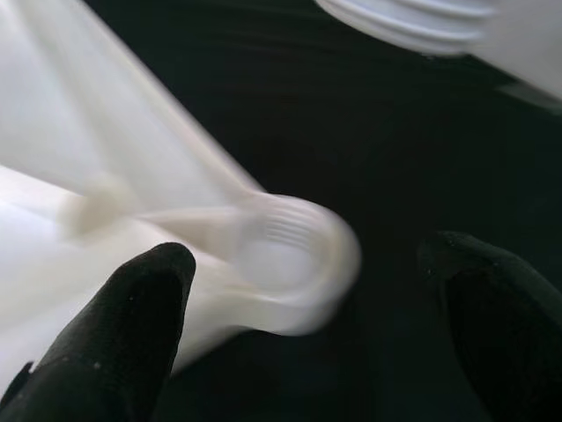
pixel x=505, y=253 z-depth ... 2.9in
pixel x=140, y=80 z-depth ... 9.5in
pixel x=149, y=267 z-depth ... 3.0in
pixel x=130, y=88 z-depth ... 9.2in
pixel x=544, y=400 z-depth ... 2.4in
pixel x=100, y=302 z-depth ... 2.7in
